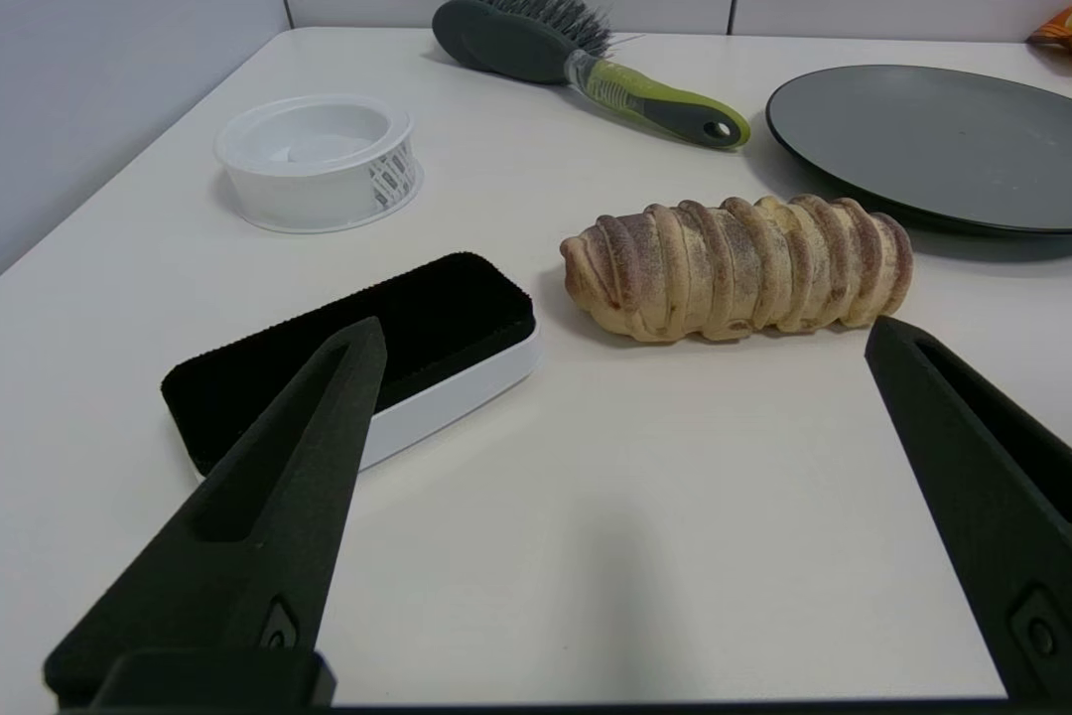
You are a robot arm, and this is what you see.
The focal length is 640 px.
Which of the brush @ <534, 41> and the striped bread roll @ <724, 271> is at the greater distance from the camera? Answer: brush
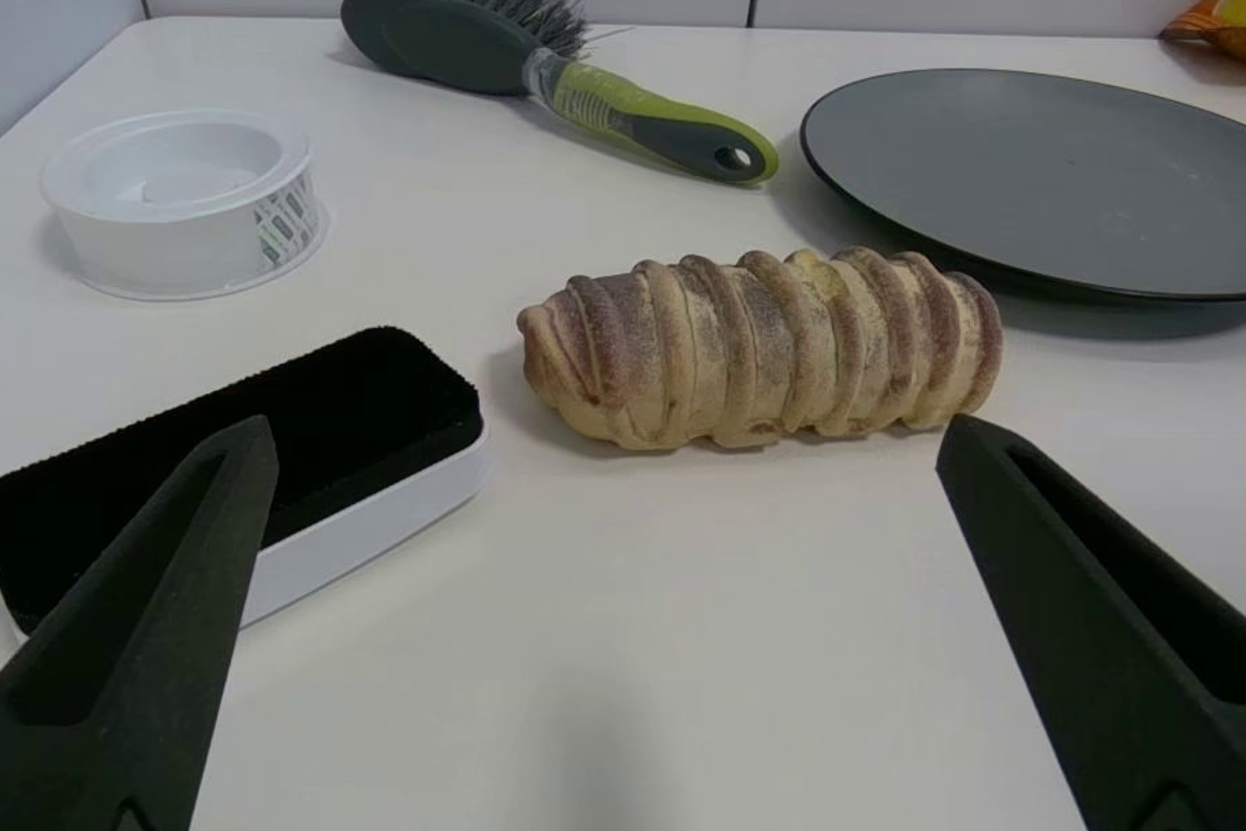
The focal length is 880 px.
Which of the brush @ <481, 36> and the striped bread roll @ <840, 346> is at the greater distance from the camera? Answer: brush
